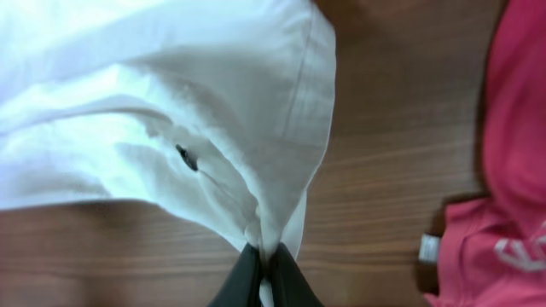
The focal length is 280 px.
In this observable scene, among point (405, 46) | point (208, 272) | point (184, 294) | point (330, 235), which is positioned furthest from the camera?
point (184, 294)

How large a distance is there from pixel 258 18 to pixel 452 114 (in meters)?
0.189

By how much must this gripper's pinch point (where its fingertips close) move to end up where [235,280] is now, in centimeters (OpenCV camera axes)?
(-0.8, -0.5, -2.9)

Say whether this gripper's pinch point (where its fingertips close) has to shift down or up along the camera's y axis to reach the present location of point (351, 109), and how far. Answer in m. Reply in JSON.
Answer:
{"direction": "up", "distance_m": 0.075}

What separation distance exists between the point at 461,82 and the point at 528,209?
0.405 feet

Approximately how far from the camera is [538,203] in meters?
0.236

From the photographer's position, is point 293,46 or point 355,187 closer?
point 293,46

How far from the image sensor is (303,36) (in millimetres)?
237

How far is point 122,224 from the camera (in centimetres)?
39.8

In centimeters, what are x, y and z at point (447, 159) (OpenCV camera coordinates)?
(16.5, 0.7, 25.6)

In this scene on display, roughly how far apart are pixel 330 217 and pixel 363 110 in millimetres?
126

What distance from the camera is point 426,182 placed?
0.883 feet

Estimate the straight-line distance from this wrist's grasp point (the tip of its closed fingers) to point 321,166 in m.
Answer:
0.202

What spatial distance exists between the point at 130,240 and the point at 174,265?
0.249ft

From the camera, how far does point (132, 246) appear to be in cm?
41.2

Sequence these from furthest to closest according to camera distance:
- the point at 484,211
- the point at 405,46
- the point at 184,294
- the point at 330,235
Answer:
the point at 184,294, the point at 330,235, the point at 484,211, the point at 405,46

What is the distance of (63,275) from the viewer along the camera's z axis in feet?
1.603

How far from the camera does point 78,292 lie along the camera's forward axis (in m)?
0.498

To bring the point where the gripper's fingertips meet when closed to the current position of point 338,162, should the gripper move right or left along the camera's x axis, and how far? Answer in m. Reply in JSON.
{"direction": "right", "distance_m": 0.069}

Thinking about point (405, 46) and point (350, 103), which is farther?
point (350, 103)

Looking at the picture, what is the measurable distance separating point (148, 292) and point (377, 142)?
0.426 m

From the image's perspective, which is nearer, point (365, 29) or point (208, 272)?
point (365, 29)

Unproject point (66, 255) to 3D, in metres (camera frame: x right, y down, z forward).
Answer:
(-0.343, 0.173, 0.461)

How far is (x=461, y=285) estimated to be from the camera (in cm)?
27.4

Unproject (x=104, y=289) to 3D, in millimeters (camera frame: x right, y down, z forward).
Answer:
(-288, 238, 475)

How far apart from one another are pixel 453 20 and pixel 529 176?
0.145 m

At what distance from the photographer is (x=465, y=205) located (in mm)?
260
